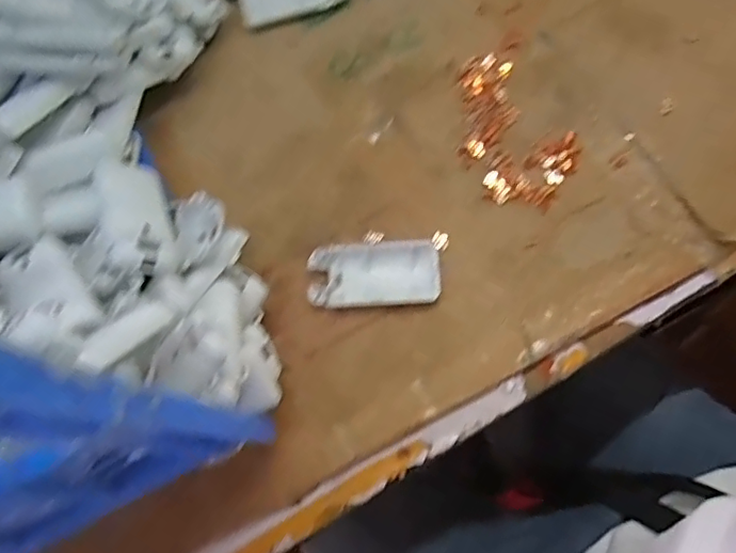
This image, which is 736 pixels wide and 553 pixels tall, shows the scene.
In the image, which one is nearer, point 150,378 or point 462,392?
point 150,378

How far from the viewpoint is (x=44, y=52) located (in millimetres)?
416

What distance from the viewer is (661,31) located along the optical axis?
18.90 inches

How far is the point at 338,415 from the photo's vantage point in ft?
1.383

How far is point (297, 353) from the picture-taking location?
1.430 feet

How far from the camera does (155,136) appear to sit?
1.586 ft

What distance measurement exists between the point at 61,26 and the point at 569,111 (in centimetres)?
39.3

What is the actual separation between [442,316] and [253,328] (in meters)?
0.134

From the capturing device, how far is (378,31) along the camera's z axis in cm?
50.8

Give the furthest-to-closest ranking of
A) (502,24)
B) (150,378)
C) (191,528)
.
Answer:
(502,24), (191,528), (150,378)

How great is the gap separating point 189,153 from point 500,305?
10.58 inches

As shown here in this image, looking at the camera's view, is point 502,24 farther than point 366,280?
Yes

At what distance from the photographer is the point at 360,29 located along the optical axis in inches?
20.15

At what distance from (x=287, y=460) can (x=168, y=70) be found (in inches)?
12.72

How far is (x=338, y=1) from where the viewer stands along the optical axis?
1.705 ft

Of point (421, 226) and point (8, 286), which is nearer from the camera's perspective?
point (8, 286)

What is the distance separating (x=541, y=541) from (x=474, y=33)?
0.423m

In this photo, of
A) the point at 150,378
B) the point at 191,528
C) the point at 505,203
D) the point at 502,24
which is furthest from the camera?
the point at 502,24

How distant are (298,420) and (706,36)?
0.439 metres

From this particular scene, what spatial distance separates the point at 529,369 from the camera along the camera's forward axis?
1.379 feet

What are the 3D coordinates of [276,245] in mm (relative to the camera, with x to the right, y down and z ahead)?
(-70, -24, 460)

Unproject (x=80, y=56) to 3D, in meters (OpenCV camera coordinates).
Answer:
(-0.202, -0.154, 0.419)

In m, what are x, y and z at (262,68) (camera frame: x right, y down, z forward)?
(-0.091, -0.180, 0.517)
